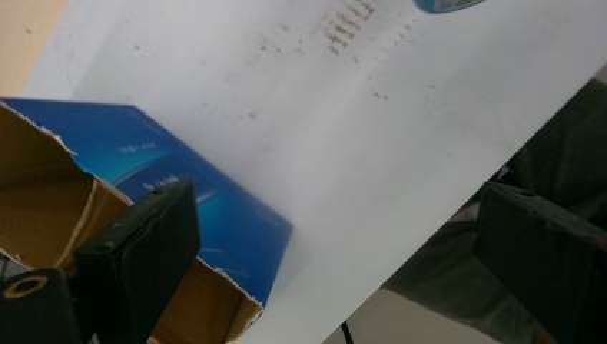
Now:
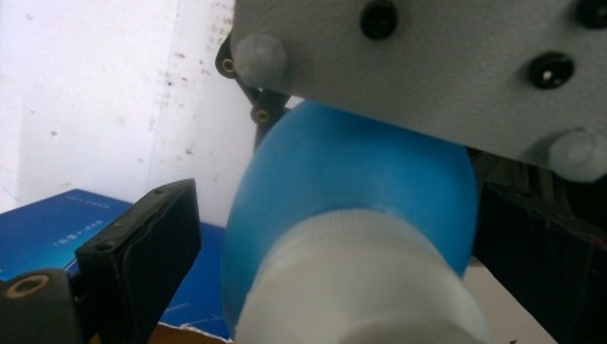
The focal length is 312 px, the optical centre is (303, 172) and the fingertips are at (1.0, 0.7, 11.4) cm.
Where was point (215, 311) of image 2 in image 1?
[243, 267]
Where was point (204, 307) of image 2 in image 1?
[234, 258]
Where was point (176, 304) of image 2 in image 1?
[211, 248]
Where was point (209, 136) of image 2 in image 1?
[277, 109]
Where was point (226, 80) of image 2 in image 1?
[315, 67]
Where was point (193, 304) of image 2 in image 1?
[226, 252]
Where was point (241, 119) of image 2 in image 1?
[312, 106]
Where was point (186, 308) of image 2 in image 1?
[220, 254]
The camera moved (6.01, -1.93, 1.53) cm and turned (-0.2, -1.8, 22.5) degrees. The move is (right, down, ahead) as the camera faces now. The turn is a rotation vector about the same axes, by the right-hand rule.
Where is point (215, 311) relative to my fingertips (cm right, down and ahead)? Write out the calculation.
Match in image 1: (243, 267)
Lens distortion: small
With the camera's turn undone = (243, 267) rotated by (0.2, 1.8, -22.5) degrees = (293, 279)
Parallax in x = 293 − 215 = 78 px
Pixels from centre = 293 − 303 = -10 px
Depth = (focal length × move right − pixels from centre × move ahead) / parallax = (312 × 6.01 − (-10) × 1.53) / 78 = (1875.12 − (-15.3)) / 78 = 1890.42 / 78 = 24.2 cm
Right of the camera ≈ -6.9 cm
Down from the camera ≈ 10.9 cm
Offset = (right, down, depth) − fingertips = (-6.9, 10.9, 24.2) − (1.0, 0.7, 11.4) = (-7.9, 10.2, 12.8) cm
Between the fingers? no
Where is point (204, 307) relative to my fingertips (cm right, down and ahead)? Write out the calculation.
Match in image 1: (234, 258)
Lens distortion: small
With the camera's turn undone = (234, 258) rotated by (0.2, 1.8, -22.5) degrees = (282, 274)
Parallax in x = 282 − 204 = 78 px
Pixels from centre = 282 − 303 = -21 px
Depth = (focal length × move right − pixels from centre × move ahead) / parallax = (312 × 6.01 − (-21) × 1.53) / 78 = (1875.12 − (-32.13)) / 78 = 1907.25 / 78 = 24.5 cm
Right of the camera ≈ -7.9 cm
Down from the camera ≈ 10.7 cm
Offset = (right, down, depth) − fingertips = (-7.9, 10.7, 24.5) − (1.0, 0.7, 11.4) = (-8.9, 10.0, 13.1) cm
Between the fingers? no
